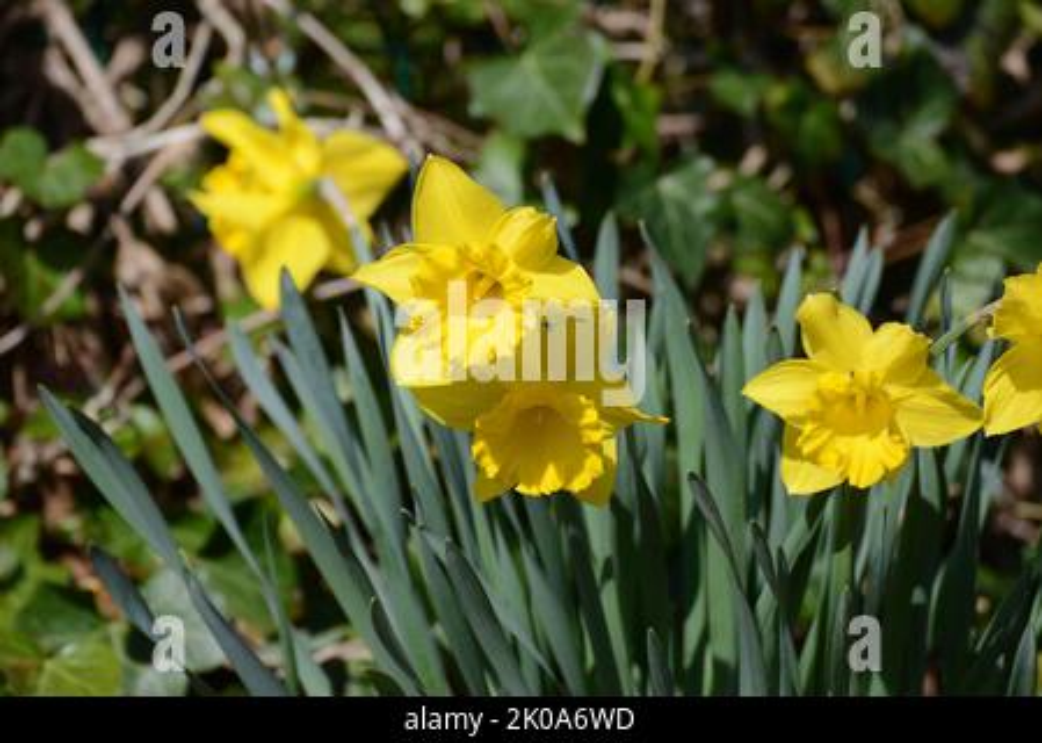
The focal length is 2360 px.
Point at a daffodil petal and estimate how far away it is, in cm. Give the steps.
Position in the image: (456, 400)
Edge pixels: (409, 391), (497, 402)
Span in the image = sqrt((497 - 409)^2 + (402 - 391)^2) = 89 px
True span: about 2.8 cm
Depth = focal length * true span / span in the image = 2360 * 2.8 / 89 = 74.2 cm
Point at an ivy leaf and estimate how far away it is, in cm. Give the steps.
Position in the image: (541, 84)
Edge pixels: (472, 112), (606, 54)
Span in the image = sqrt((606 - 472)^2 + (112 - 54)^2) = 146 px
True span: about 6.9 cm
Depth = focal length * true span / span in the image = 2360 * 6.9 / 146 = 111.5 cm
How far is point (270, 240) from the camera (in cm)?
103.5
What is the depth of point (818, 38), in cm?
120.8
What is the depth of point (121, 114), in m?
1.168
